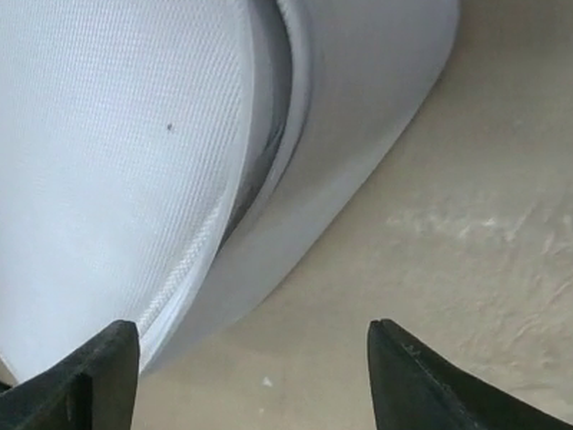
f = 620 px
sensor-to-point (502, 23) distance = 19.7 centimeters
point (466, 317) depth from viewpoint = 23.5 centimeters
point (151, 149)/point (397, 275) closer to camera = point (151, 149)
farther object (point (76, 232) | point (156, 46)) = point (76, 232)
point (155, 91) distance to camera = 16.0 centimeters
